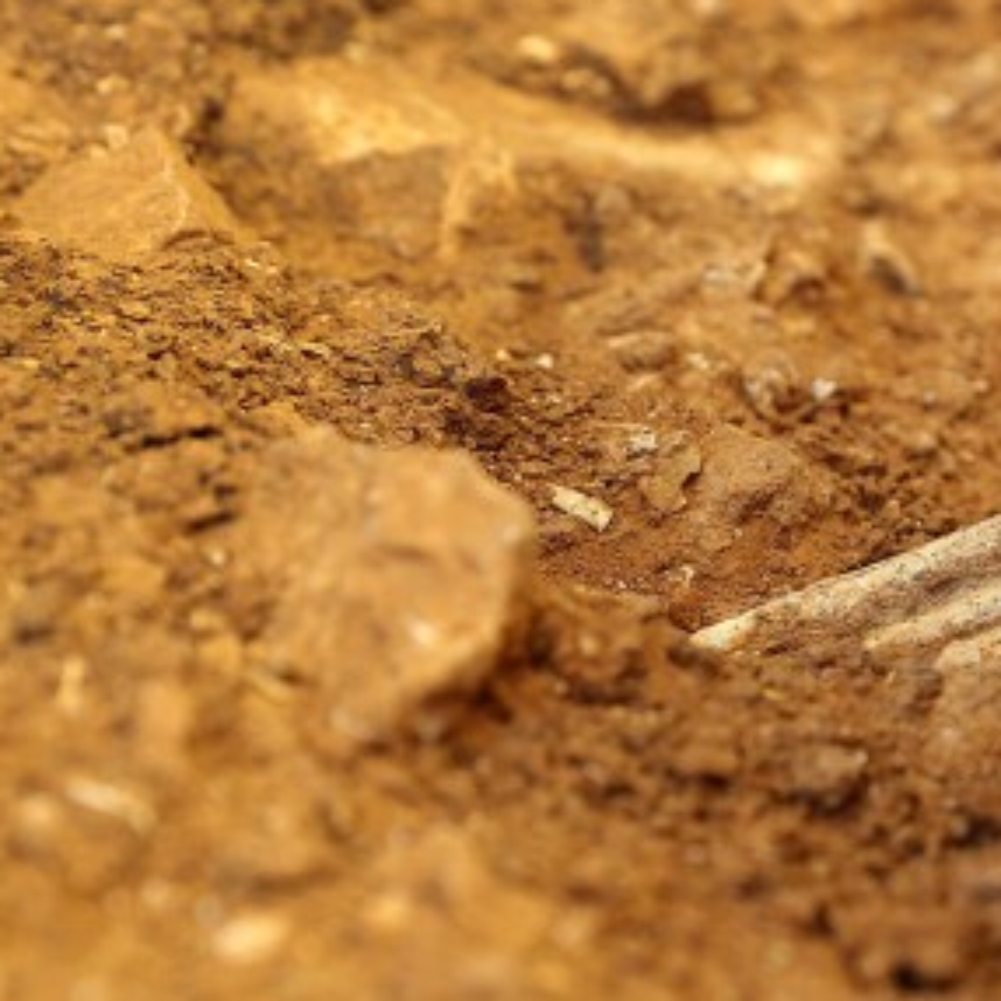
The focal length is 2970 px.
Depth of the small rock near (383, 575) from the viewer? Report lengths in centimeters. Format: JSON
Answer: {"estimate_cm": 42.3}
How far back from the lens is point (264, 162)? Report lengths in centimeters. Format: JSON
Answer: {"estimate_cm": 59.1}
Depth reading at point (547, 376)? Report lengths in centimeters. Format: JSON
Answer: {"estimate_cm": 55.2}
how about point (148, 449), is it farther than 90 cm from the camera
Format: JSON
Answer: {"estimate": false}
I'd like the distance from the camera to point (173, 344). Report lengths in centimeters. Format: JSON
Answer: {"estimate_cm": 49.4}
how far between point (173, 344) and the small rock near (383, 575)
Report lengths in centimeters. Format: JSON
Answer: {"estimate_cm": 9.1}
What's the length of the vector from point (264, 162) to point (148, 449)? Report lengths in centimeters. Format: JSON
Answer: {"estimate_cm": 14.5}
